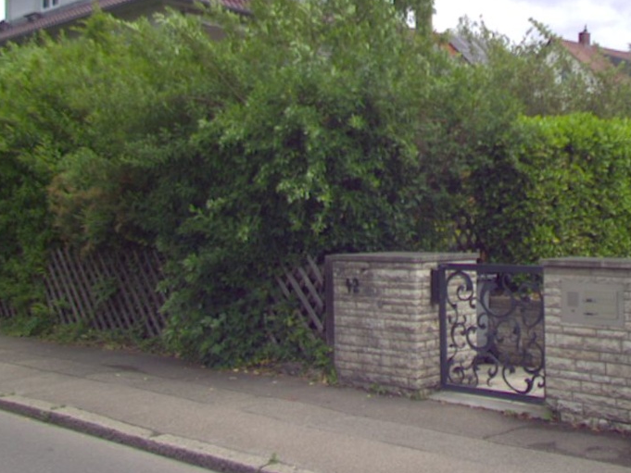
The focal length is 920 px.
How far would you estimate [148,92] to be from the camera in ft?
30.2

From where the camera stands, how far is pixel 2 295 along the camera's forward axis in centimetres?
1273

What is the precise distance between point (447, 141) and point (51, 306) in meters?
5.64

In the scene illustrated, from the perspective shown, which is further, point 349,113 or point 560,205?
point 560,205

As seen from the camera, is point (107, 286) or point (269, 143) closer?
point (269, 143)

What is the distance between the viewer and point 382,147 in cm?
854

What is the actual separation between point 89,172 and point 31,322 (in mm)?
3242

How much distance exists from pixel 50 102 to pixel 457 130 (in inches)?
236

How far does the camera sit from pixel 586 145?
9637mm

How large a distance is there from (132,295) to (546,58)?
12418 mm

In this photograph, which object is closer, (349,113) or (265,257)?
(349,113)

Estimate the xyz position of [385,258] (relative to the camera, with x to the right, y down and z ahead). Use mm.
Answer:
(593, 176, 7684)

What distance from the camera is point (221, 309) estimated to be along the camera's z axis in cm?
939

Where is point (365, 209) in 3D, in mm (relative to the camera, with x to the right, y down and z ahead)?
(471, -241, 8501)

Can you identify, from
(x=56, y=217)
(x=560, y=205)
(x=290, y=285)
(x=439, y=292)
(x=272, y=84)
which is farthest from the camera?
(x=56, y=217)

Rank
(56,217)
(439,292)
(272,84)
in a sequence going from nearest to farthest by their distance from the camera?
(439,292) < (272,84) < (56,217)

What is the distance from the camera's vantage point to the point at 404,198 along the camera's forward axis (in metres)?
8.92

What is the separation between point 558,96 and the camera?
1722cm

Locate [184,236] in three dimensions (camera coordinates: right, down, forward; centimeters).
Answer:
(-128, -1, 938)

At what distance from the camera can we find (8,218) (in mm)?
12685

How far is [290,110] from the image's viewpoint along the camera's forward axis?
8.24 m

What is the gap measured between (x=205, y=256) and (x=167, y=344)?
1355 millimetres

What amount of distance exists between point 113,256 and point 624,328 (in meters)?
6.93
